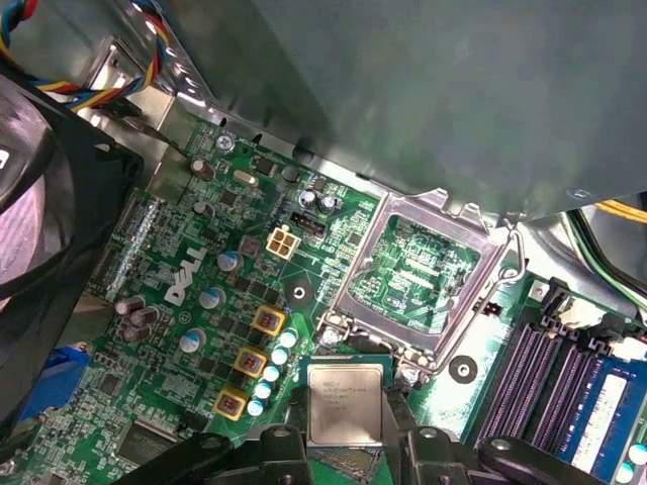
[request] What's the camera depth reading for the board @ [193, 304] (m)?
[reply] 0.167 metres
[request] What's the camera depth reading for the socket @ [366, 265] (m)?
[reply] 0.153 metres
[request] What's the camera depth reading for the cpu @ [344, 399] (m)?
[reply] 0.151 metres
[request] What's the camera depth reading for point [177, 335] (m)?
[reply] 0.166 metres
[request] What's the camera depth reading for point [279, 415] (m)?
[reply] 0.163 metres
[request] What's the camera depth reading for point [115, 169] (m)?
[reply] 0.108 metres
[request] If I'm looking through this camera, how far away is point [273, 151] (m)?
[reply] 0.172 metres
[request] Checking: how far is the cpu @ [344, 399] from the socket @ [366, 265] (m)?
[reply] 0.051 metres
